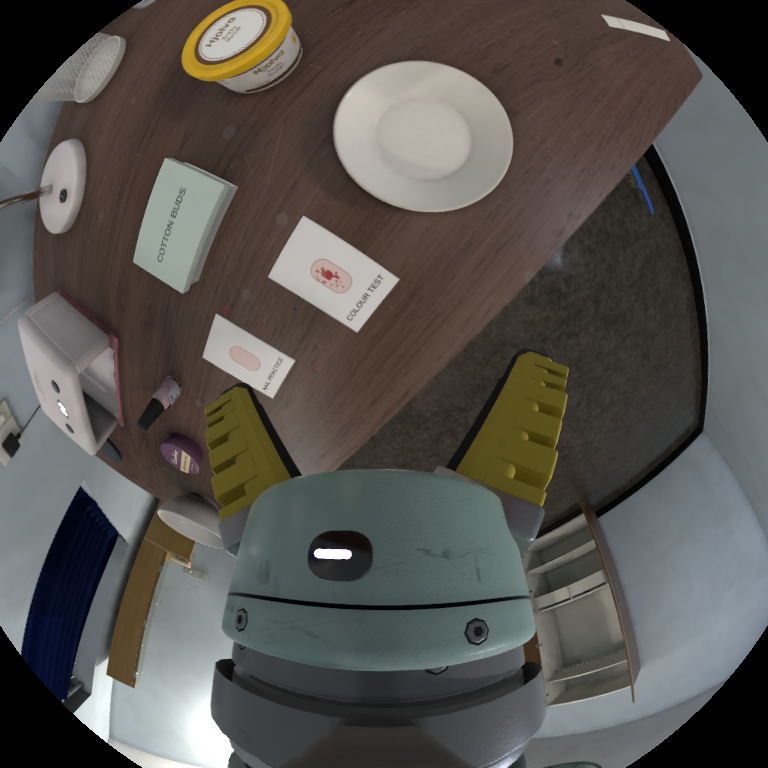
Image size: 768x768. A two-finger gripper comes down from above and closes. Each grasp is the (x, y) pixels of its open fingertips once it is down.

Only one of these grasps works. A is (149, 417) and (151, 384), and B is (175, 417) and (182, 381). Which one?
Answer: A

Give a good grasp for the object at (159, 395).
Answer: [[140, 399], [174, 412]]

